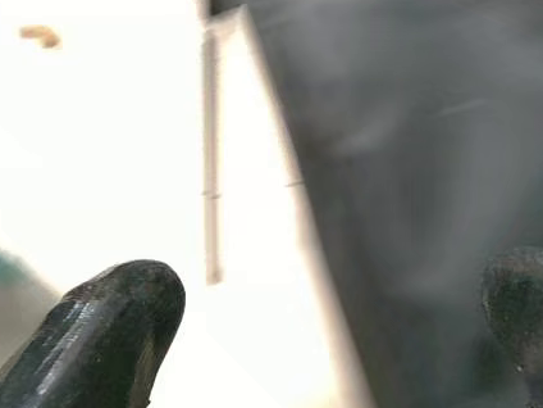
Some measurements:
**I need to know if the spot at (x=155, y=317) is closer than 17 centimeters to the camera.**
Yes

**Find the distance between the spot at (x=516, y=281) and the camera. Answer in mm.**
~89 millimeters

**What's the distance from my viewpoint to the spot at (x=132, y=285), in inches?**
~3.3 inches

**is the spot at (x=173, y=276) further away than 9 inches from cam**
No

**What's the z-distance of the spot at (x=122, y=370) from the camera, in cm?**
~7.4 centimeters

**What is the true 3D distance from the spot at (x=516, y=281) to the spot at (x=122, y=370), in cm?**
~6.7 centimeters

